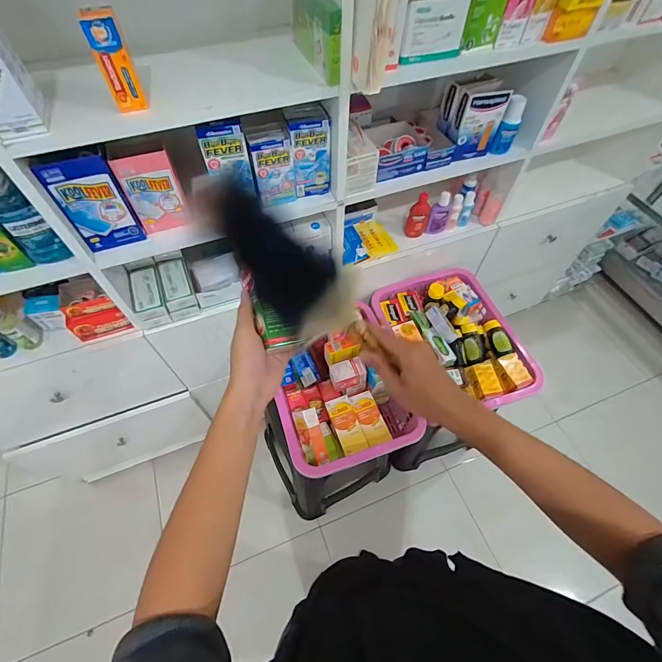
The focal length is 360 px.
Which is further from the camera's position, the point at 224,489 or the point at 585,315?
the point at 585,315

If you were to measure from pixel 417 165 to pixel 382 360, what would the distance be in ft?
1.827

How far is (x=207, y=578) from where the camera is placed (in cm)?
29.9

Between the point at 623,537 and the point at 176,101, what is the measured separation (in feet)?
2.515

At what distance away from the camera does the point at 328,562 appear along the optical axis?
44.99 inches

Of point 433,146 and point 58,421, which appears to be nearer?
point 433,146

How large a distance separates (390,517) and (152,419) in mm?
940

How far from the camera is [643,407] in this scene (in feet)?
4.993

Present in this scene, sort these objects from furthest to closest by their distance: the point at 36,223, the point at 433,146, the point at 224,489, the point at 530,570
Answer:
the point at 530,570 → the point at 433,146 → the point at 36,223 → the point at 224,489

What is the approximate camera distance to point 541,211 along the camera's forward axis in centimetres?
127.8

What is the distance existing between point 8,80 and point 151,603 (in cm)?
58.3

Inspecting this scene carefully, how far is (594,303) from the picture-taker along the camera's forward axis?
5.517 ft

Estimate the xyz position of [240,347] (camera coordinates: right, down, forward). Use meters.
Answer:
(-0.093, 0.017, 0.370)

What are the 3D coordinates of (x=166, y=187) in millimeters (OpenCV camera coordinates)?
(-286, -250, 624)

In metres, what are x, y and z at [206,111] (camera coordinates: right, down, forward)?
(-0.192, -0.338, 0.553)

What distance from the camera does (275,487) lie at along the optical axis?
4.088 feet

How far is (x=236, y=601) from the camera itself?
1.062m

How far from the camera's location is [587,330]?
5.419 ft

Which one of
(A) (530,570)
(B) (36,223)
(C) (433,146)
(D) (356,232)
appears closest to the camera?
(B) (36,223)

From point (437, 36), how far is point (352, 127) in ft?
0.697

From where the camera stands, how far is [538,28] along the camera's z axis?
0.625m

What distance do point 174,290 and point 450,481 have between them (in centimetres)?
107.7
